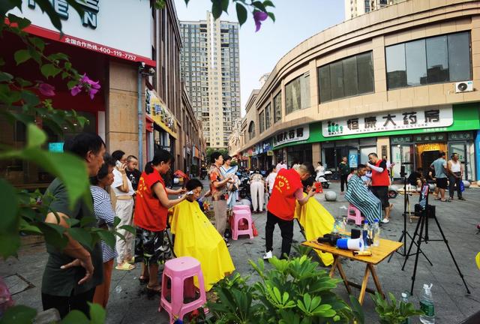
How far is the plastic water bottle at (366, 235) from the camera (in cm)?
325.8
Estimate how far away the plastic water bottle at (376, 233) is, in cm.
337.1
